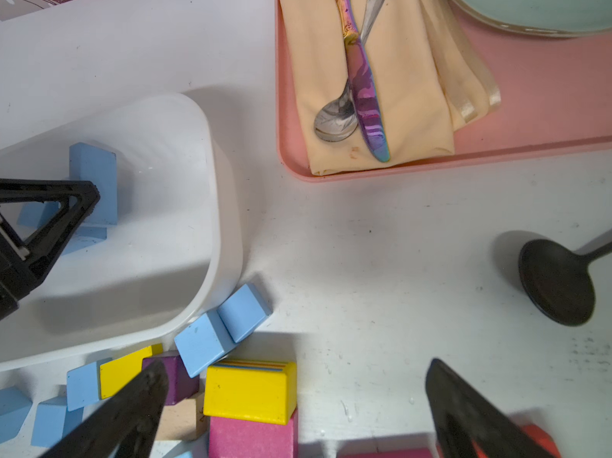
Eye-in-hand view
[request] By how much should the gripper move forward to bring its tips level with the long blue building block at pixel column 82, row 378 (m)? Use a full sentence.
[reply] The approach depth from the fingertips to the long blue building block at pixel column 82, row 378 is about 0.073 m.
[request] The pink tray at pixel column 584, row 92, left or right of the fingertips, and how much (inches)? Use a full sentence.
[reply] The lateral shift required before the jaws line up with the pink tray at pixel column 584, row 92 is 8.2 in to the right.
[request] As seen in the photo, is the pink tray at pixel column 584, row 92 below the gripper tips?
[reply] No.
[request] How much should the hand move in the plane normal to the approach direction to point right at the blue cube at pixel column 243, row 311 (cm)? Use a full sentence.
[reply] The in-plane displacement from the gripper axis to the blue cube at pixel column 243, row 311 amounts to 4.1 cm to the left and 5.2 cm down.
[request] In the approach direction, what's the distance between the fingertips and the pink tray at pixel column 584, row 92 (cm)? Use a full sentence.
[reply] Moving straight along its axis, the tool tip reaches the level of the pink tray at pixel column 584, row 92 after 14.9 cm.
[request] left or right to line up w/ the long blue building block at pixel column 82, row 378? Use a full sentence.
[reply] With respect to the fingers, the long blue building block at pixel column 82, row 378 is located on the left.
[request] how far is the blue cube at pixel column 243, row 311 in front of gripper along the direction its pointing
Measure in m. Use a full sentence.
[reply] The approach-axis offset between the TCP and the blue cube at pixel column 243, row 311 is 0.084 m.
